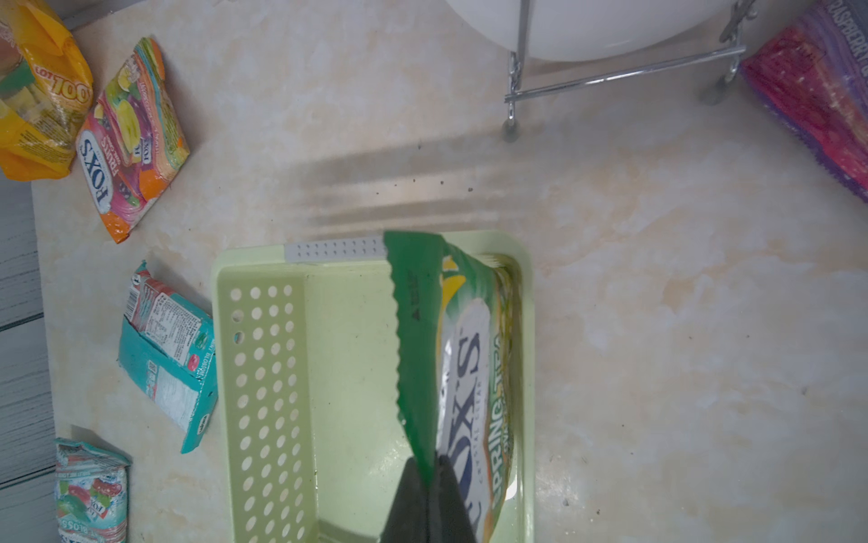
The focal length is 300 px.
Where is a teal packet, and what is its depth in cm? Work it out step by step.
Position in the image: (167, 332)
Edges: (129, 289), (213, 409)
Span in the image = √((213 − 129)² + (409 − 289)²) = 146 px
Real span ≈ 16.2 cm
Distance from the camera = focal length × real span ÷ span in the image = 300 × 16.2 ÷ 146 = 33.3 cm
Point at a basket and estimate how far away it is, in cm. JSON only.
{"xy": [318, 449], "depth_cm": 30.2}
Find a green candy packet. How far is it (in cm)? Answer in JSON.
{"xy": [441, 425], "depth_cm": 8.6}
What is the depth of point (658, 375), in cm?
20.2
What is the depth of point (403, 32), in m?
0.242
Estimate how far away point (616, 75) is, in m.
0.195
